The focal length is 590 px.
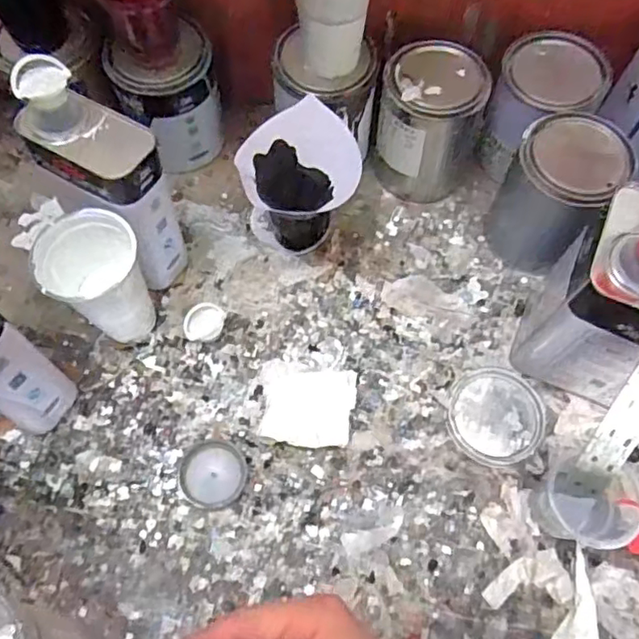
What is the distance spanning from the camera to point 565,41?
59.0 cm

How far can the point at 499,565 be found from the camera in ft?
1.72

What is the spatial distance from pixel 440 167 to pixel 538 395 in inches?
10.38

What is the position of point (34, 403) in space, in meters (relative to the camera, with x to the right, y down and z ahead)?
(-0.252, 0.075, 0.526)

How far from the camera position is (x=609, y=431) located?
0.48 m

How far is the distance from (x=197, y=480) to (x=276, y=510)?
3.04 inches

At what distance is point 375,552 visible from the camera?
523 millimetres

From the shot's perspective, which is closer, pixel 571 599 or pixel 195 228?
pixel 571 599

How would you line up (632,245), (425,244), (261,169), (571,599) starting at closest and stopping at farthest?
(632,245), (571,599), (261,169), (425,244)

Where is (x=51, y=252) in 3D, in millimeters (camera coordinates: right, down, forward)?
(-226, -57, 501)

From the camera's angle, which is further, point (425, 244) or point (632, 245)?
point (425, 244)

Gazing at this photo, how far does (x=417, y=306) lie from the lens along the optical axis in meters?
0.62

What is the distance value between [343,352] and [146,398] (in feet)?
0.66

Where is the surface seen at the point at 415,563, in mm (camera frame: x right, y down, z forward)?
(84, 214, 522)

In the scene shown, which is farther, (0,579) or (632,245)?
(0,579)

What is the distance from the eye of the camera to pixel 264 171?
591 mm

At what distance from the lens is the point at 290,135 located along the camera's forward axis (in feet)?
1.91

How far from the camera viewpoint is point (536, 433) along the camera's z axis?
56.9 cm

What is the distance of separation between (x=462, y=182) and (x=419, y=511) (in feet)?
1.23

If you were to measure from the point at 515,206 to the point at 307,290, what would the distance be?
0.779 ft

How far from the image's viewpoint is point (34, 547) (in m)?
0.52

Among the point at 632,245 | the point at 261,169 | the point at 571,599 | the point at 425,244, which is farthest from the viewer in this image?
the point at 425,244

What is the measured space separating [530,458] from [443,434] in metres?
0.08
